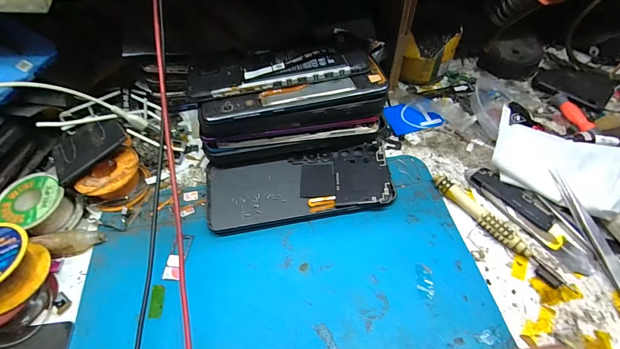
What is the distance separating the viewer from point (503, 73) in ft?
1.296

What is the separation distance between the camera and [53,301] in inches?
9.85

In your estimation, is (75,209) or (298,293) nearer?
(298,293)

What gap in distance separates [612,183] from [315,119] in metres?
0.244

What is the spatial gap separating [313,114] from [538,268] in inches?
8.33

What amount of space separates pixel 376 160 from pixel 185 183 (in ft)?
0.590

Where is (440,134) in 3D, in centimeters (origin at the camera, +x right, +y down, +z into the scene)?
(13.5, -4.1, 34.6)

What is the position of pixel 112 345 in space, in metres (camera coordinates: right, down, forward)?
(-0.135, 0.117, 0.229)

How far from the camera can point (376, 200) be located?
0.280 m

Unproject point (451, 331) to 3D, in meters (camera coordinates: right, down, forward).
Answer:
(0.098, 0.108, 0.231)

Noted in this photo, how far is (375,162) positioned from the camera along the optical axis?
1.003 feet

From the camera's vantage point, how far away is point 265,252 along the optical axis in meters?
0.271

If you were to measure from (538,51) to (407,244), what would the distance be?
0.979 ft

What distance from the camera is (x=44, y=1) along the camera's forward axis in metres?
0.241

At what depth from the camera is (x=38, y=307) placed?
0.245 meters

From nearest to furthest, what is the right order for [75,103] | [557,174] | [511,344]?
[511,344]
[557,174]
[75,103]

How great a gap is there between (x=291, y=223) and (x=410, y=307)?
4.43 inches

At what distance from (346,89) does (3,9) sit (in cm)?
25.3

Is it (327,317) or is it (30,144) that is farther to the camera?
(30,144)

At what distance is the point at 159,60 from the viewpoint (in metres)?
0.243

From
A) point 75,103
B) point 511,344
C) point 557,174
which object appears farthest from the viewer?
point 75,103

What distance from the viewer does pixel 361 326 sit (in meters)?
0.234

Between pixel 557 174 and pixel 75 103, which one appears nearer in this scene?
pixel 557 174
